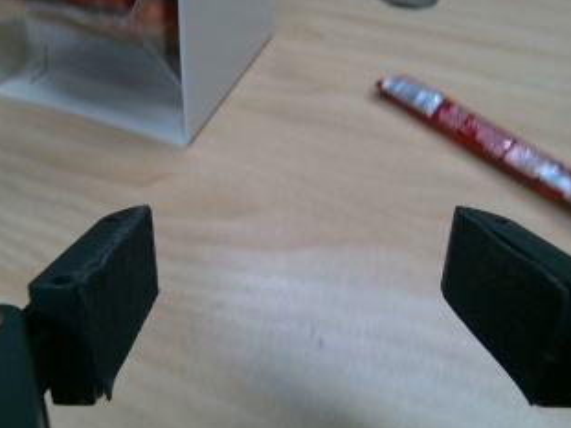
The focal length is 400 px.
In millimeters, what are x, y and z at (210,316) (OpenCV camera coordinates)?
(-29, 40, 154)

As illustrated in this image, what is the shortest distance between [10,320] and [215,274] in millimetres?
106

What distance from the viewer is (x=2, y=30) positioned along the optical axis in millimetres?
228

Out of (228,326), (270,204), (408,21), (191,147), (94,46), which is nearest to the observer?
(228,326)

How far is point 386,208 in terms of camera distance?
0.19 m

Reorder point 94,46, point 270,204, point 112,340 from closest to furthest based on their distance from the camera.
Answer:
point 112,340 < point 270,204 < point 94,46

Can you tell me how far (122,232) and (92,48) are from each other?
0.23 metres

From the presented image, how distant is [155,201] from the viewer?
18.8 centimetres

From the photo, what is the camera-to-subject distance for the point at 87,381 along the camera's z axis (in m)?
0.07

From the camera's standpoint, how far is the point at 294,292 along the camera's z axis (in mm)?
162

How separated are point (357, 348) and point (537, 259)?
0.09m

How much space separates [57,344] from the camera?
2.58 inches

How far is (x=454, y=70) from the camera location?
0.860ft

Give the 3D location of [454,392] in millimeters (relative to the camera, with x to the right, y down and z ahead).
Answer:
(59, 62, 141)

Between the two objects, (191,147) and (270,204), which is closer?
(270,204)

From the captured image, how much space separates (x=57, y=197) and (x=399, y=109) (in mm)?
190

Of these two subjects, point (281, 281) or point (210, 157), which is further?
point (210, 157)

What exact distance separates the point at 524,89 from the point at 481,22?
8.2cm

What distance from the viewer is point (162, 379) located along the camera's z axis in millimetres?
140

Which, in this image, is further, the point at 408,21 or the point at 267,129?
the point at 408,21

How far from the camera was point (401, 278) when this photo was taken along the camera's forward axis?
0.17 metres

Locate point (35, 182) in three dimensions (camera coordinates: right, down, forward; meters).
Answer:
(-0.125, -0.016, 0.193)

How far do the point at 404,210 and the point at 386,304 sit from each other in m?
0.05
